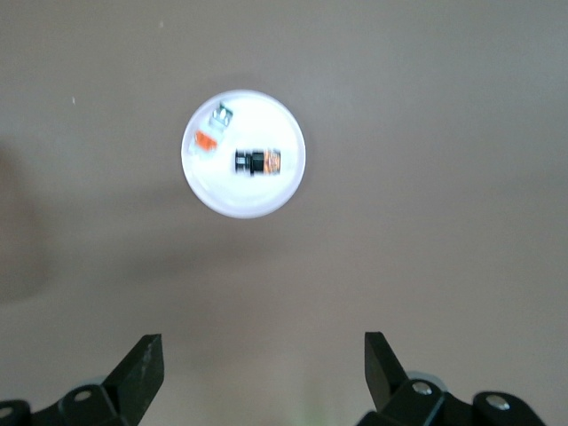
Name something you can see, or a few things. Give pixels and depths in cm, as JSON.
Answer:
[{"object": "switch", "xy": [258, 163], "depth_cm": 52.5}]

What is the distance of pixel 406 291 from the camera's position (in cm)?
59.9

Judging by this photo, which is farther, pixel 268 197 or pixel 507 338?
pixel 507 338

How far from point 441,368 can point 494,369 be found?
107 mm

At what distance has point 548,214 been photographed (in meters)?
0.588

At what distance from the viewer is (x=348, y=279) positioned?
58.5 cm

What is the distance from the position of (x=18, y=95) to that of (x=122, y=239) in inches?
9.82

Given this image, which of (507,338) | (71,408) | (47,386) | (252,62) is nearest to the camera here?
(71,408)

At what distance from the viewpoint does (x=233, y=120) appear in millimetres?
513

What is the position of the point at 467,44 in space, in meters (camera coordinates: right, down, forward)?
(0.276, -0.258, 0.517)

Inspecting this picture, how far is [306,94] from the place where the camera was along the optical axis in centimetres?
51.7

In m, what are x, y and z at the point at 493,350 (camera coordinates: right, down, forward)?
(0.391, 0.255, 0.640)

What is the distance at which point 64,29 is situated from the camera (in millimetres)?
472

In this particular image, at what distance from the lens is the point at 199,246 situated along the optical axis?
21.77 inches

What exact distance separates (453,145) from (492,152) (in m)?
0.067

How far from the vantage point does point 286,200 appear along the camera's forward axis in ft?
1.746

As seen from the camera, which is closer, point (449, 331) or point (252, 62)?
point (252, 62)

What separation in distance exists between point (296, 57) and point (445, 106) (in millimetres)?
245
